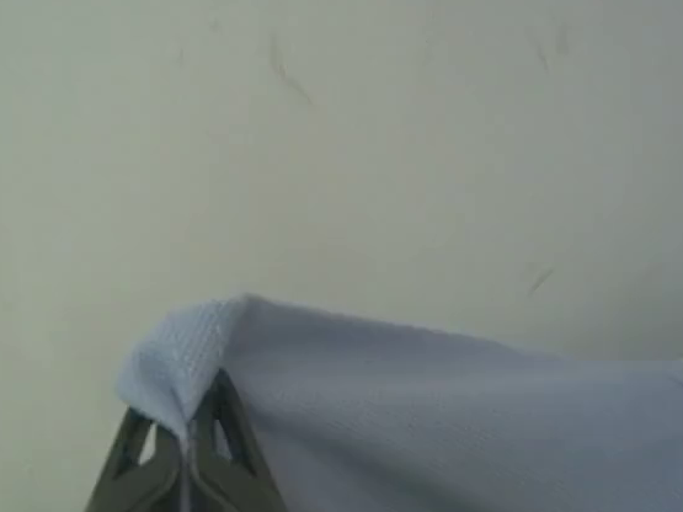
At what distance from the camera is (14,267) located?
0.779 ft

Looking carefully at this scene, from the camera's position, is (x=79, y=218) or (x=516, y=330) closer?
(x=79, y=218)

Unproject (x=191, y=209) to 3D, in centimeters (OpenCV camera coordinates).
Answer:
(-6.1, -1.9, 24.2)

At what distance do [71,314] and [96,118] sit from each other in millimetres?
90

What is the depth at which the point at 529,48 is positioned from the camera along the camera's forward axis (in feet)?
0.789

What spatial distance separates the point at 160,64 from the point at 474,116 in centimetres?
11.9

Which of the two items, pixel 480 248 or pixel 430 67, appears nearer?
pixel 430 67

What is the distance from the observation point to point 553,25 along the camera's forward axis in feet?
0.783

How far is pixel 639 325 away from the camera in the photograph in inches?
12.27

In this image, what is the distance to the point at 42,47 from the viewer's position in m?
0.203

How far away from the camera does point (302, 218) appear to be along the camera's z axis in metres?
0.254

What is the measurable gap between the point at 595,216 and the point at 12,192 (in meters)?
0.239

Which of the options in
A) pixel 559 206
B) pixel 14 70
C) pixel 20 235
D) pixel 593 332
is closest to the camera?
pixel 14 70

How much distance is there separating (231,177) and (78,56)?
2.86 inches

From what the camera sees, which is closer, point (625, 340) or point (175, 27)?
point (175, 27)

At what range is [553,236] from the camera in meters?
0.280

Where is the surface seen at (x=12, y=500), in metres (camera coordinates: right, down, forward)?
(-0.180, 0.136, 0.299)

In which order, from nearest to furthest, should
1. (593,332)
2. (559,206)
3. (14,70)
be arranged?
(14,70)
(559,206)
(593,332)

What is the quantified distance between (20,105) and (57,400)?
144 millimetres

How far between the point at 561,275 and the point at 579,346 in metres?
0.044

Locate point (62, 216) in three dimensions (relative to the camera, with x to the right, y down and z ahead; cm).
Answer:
(-11.3, -1.7, 23.2)

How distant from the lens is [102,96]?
0.705ft

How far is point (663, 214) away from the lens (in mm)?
285
